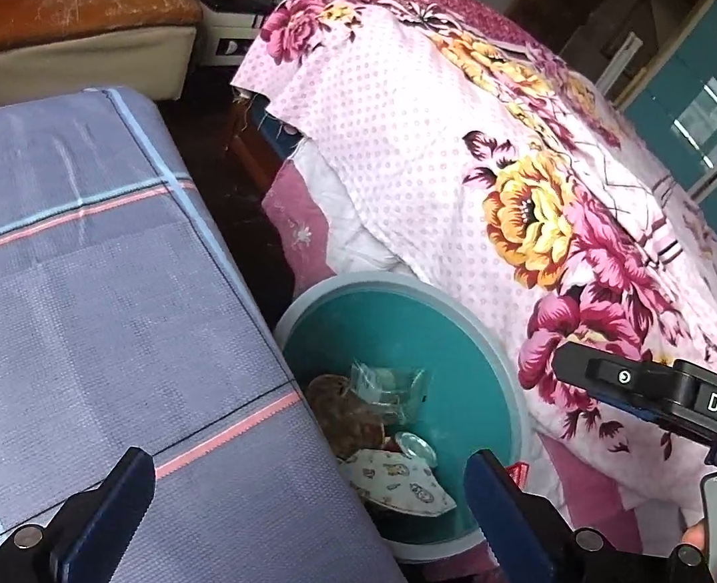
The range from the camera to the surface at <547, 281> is 35.5 cm.
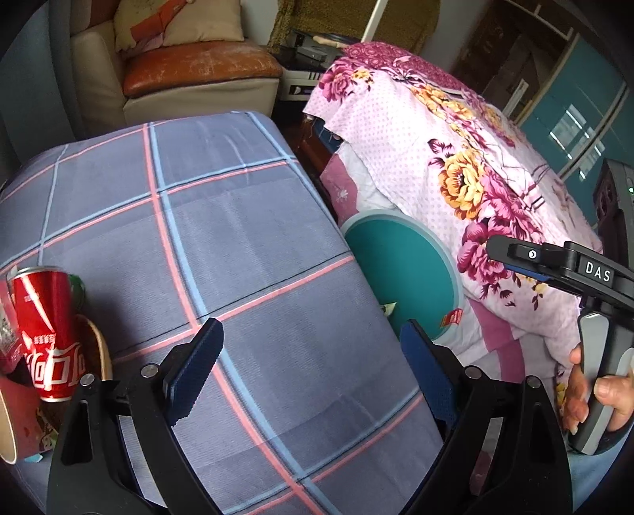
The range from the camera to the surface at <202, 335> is 9.1 cm.
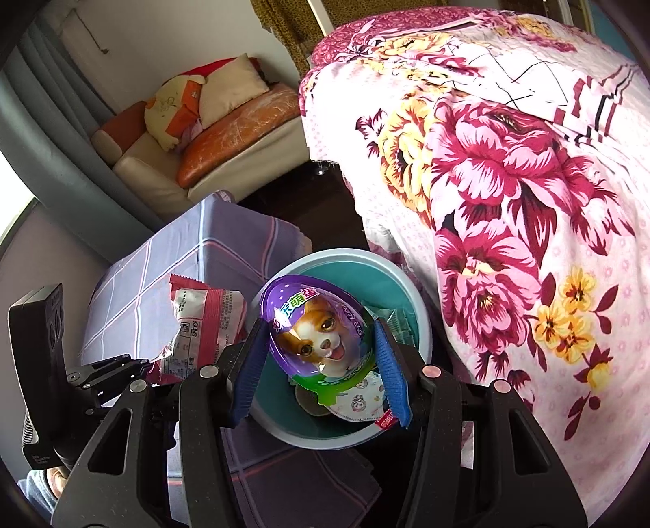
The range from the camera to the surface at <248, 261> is 42.8 cm.
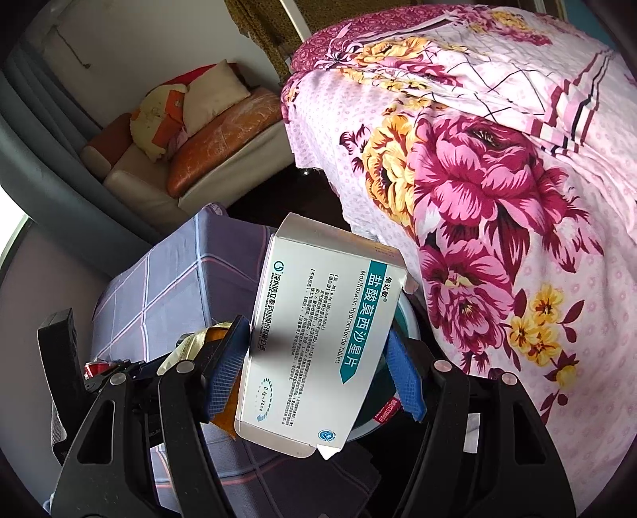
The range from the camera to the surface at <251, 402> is 10.5 cm.
